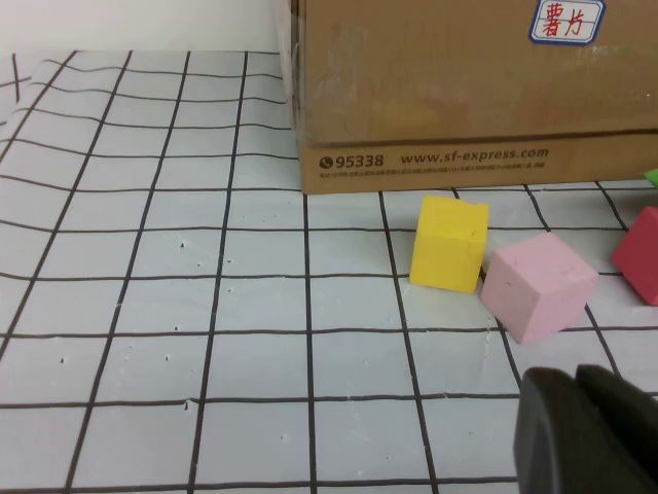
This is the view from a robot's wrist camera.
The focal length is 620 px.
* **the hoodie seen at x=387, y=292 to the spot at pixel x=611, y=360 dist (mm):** not visible
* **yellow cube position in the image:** x=448, y=244
